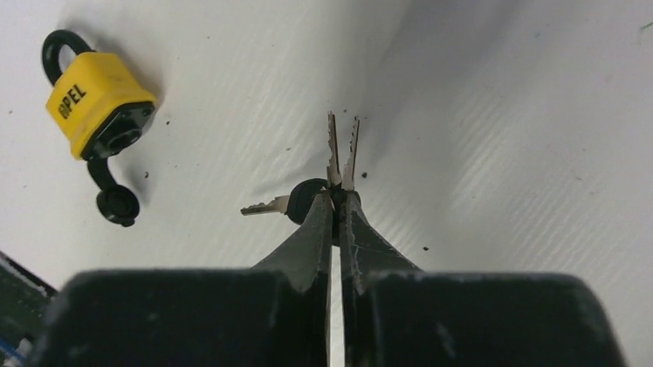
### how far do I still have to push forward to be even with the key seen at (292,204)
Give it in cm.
Approximately 2.5cm.

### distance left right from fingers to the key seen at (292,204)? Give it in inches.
0.9in to the left.

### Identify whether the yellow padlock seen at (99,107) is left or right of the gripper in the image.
Left.

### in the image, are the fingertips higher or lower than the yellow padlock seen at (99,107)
Lower.

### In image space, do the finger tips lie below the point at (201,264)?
No.

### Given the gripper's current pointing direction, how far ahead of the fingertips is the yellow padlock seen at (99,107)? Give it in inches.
Approximately 1.9in.

